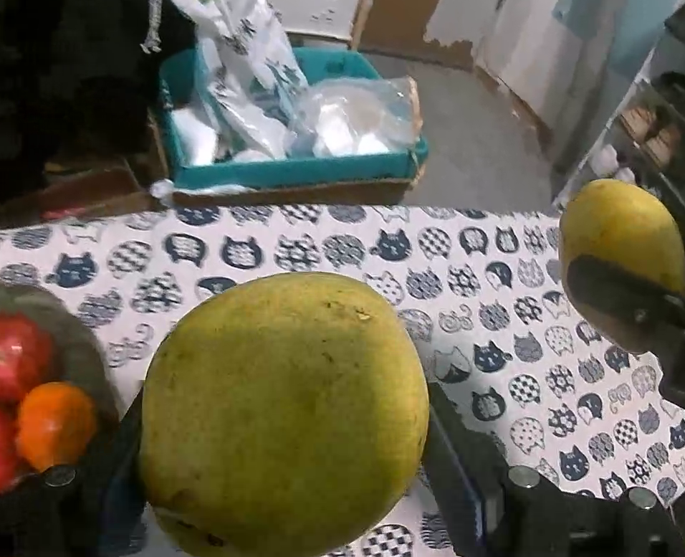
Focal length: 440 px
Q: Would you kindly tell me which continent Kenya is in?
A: Africa
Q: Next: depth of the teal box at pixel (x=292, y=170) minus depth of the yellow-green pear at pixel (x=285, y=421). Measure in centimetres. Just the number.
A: 44.0
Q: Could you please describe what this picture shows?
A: A big yellow-green fruit is seen close up over a table with a patterned cloth, with other fruit at the sides and an open box of bags and other items behind.
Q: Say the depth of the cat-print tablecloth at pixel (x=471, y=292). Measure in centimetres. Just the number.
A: 45.6
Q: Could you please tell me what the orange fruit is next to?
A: The orange fruit is next to some red fruit.
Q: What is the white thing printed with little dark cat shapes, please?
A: A tablecloth
